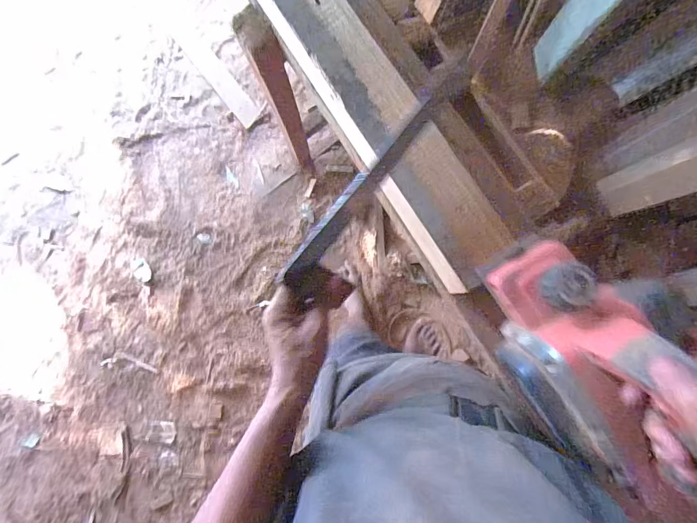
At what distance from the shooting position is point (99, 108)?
135.3 centimetres

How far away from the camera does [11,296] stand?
133.7cm

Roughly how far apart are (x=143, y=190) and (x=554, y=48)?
1.36m

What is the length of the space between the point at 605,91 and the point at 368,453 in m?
1.18

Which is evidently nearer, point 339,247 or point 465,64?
point 465,64

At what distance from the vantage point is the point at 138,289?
52.04 inches

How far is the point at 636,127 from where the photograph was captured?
986 millimetres

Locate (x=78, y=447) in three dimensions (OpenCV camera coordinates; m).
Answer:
(-0.930, 0.641, 1.286)

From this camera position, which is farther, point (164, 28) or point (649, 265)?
point (164, 28)

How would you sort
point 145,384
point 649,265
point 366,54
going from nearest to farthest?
point 366,54 < point 649,265 < point 145,384

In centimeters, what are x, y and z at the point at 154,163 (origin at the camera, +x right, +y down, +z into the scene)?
(-69.7, -35.2, 134.2)

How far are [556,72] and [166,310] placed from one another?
1432mm

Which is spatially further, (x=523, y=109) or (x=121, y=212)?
(x=121, y=212)

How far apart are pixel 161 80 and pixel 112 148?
1.001ft

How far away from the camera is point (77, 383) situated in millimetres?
1296

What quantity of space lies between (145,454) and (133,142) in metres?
1.10

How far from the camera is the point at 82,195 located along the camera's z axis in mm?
1370

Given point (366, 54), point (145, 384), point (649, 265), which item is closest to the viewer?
point (366, 54)

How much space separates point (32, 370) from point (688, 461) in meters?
1.74

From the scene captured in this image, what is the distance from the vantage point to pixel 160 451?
128.1 cm

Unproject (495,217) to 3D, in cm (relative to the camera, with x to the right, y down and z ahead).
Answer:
(16.3, -4.9, 41.2)

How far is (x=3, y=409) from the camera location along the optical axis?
1301 millimetres

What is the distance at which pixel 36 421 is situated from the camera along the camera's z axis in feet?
4.25
